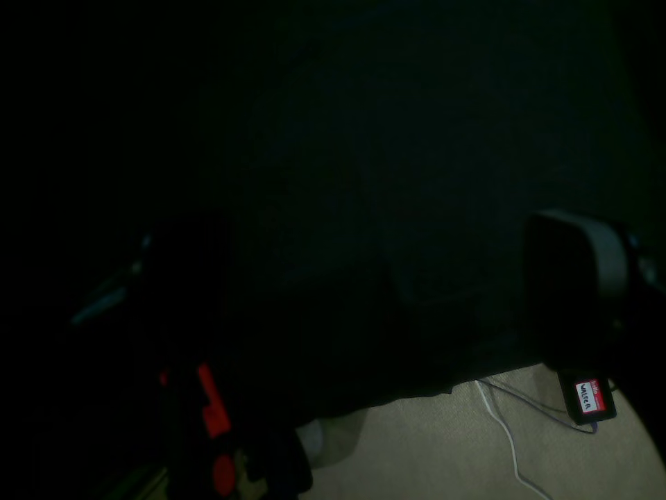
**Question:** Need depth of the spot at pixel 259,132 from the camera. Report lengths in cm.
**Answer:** 25.0 centimeters

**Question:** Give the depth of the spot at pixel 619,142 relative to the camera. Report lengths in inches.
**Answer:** 7.9 inches

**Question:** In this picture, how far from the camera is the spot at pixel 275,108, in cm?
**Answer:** 24.7 centimeters

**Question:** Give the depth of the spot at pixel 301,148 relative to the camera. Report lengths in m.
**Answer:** 0.245 meters

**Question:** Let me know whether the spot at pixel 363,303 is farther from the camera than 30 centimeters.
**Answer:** no

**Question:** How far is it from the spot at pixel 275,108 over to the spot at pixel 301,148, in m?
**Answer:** 0.030 meters

